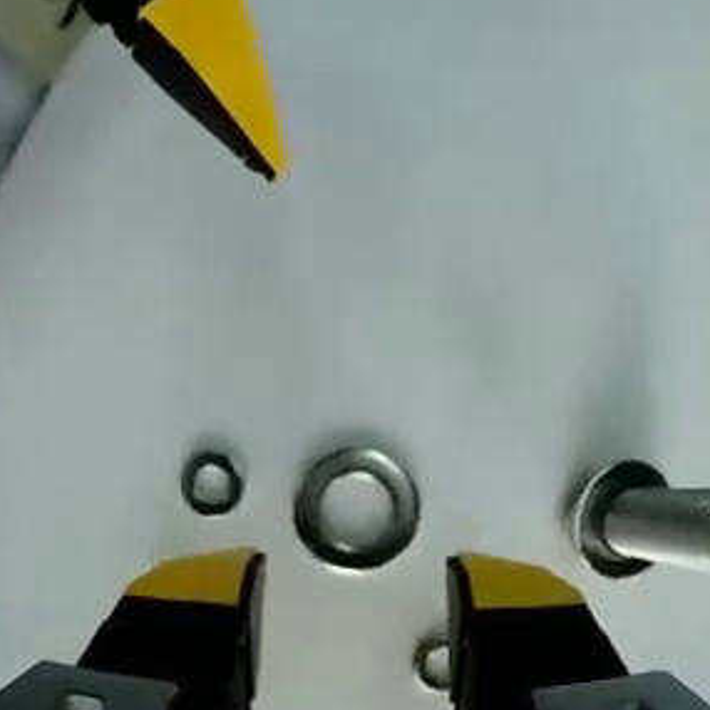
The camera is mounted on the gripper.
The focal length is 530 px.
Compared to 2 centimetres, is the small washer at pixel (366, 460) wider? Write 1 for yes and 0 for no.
1

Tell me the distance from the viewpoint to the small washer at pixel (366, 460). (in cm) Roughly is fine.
Close to 15 centimetres.

